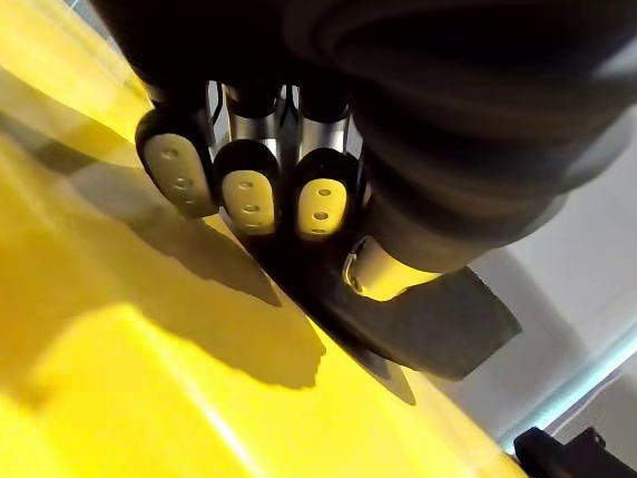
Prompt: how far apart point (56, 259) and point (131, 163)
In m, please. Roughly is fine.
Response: 0.09

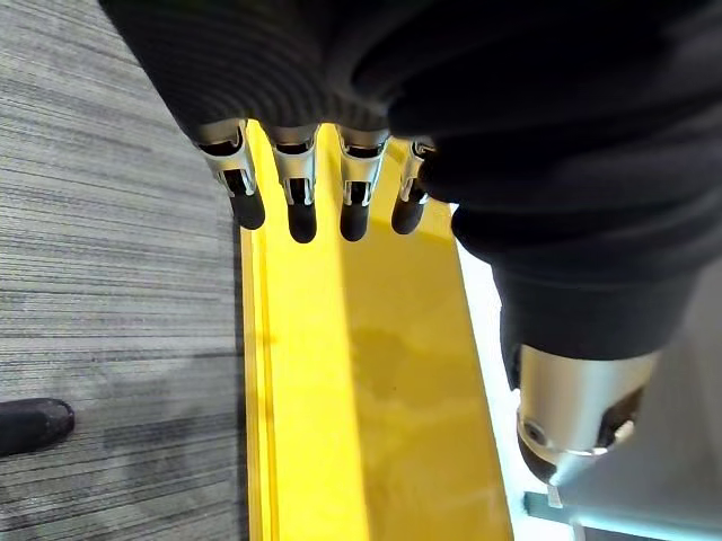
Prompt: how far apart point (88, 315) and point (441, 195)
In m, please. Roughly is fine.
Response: 0.60

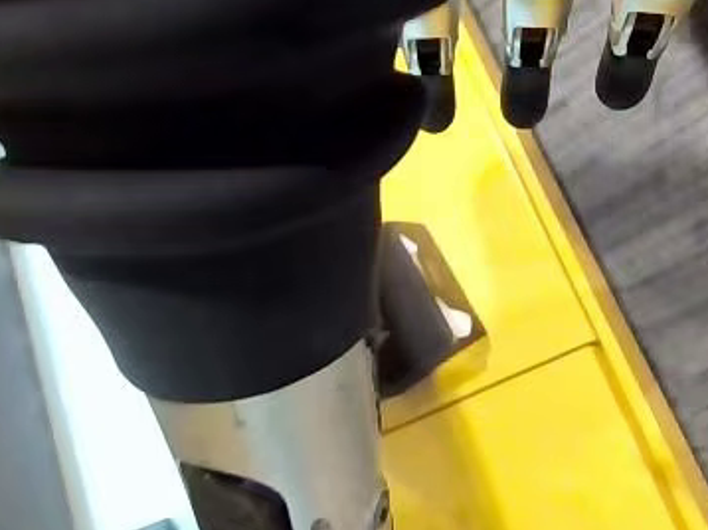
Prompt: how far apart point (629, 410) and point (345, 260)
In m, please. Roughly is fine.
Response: 0.39

